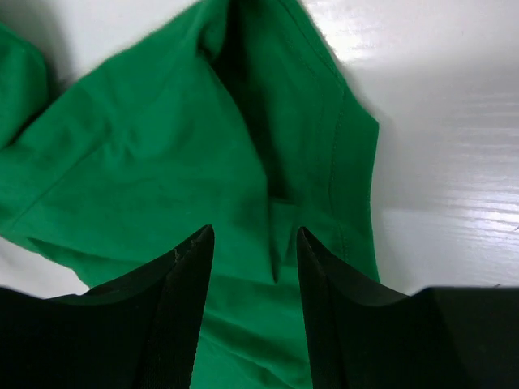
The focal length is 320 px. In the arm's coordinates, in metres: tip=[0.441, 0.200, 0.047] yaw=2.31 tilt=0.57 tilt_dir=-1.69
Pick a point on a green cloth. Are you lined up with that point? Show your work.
Green cloth: at (225, 123)
Spot straight below the gripper: (268, 216)
Offset right in the image ≈ -0.021 m
Offset up in the image ≈ 0.046 m
Image right, in the arm's axes = (cos(yaw), sin(yaw)) = (cos(2.31), sin(2.31)) = (-0.674, 0.739)
Image up, in the arm's axes = (-sin(yaw), cos(yaw)) = (-0.739, -0.674)
Move = offset right · image right + offset up · image up = -0.021 · (-0.674, 0.739) + 0.046 · (-0.739, -0.674) = (-0.020, -0.047) m
Target = tip + move = (0.441, 0.200) + (-0.020, -0.047) = (0.421, 0.153) m
Distance to move = √((-0.020)² + (-0.047)²) = 0.051 m
Lined up (within 0.02 m)? 0.051 ≥ 0.02, so no
